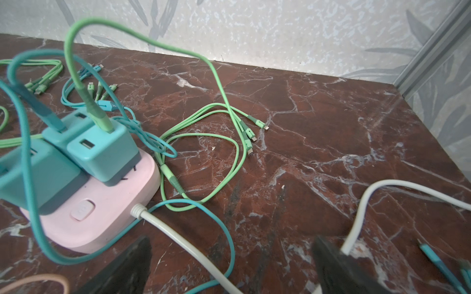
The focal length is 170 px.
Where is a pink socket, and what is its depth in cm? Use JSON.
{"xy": [102, 216], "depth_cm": 14.3}
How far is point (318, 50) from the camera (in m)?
0.374
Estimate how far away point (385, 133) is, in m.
0.267
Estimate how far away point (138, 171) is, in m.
0.170
